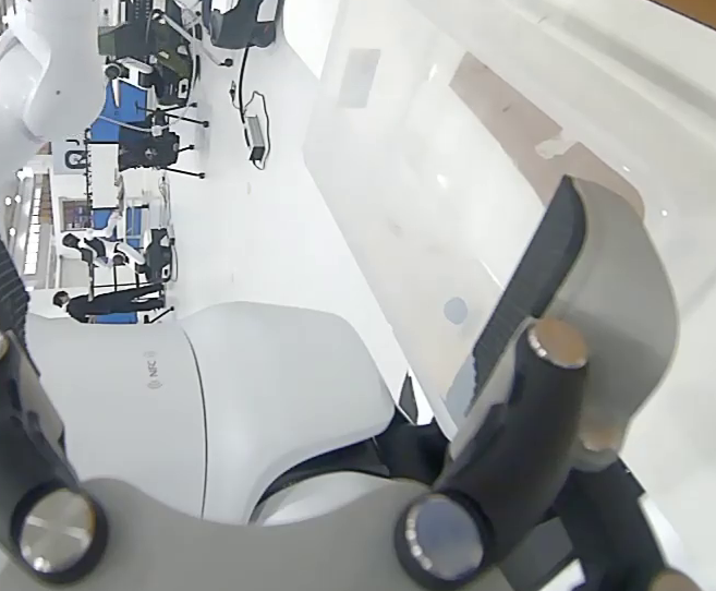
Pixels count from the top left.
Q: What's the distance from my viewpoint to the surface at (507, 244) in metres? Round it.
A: 0.42 meters.
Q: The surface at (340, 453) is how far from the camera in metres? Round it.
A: 0.54 meters.
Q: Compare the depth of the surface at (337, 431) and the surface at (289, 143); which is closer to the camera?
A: The surface at (337, 431).
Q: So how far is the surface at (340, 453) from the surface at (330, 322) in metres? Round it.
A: 0.13 meters.
